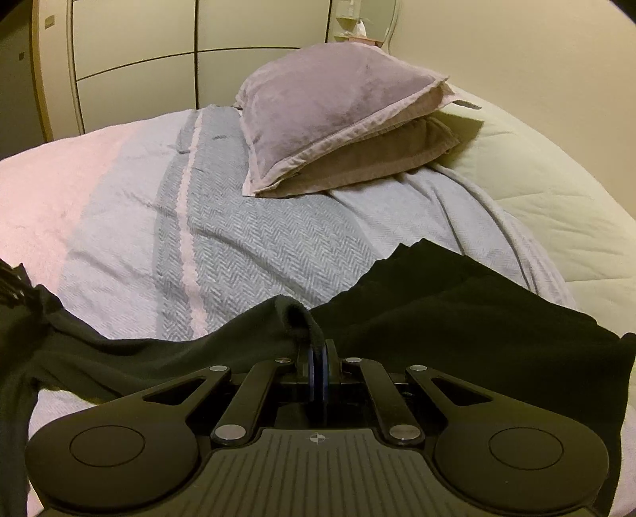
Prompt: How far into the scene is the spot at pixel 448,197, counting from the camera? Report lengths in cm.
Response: around 44.3cm

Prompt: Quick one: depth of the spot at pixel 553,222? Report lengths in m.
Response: around 0.356m

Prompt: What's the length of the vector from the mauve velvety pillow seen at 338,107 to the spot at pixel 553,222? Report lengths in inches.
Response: around 15.9in

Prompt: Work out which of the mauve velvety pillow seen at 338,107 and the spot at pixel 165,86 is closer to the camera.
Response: the mauve velvety pillow seen at 338,107

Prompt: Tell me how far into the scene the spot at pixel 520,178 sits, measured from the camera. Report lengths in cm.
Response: around 41.6cm

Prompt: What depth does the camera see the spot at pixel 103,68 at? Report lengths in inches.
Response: around 42.9in

